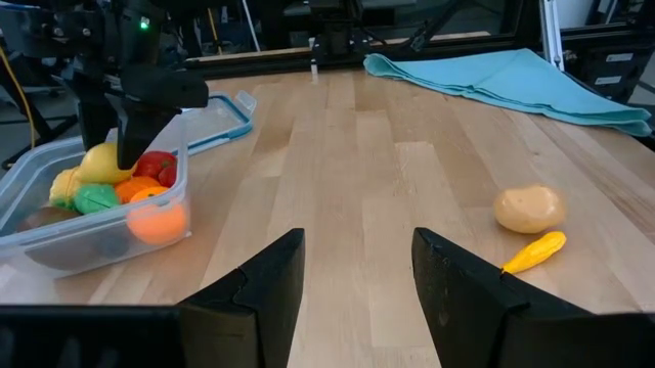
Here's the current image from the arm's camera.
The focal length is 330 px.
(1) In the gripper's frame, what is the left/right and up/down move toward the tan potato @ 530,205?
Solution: Right by 0.154 metres, down by 0.052 metres.
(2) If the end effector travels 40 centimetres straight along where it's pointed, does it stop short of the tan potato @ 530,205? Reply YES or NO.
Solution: NO.
